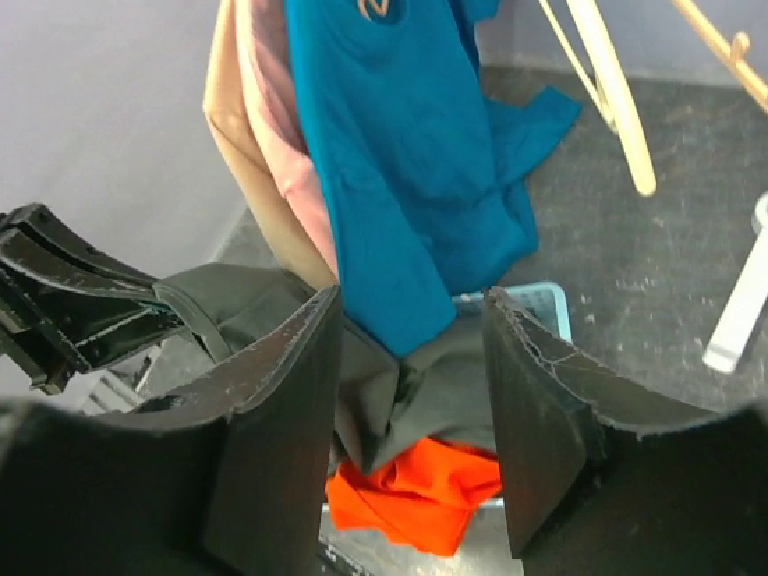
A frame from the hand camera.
Query: what sideways move puts the gripper in line with the mauve garment at column 268, row 87?
Result: 3.7 inches to the left
Query: I need to know whether the t-shirt at column 423, row 161 is less than 29 inches from the hand's fingertips.
Result: yes
Query: Ignoring left-right and up-down, how far ahead of the fingers along the tool axis is the mauve garment at column 268, row 87?
Result: around 8.5 inches
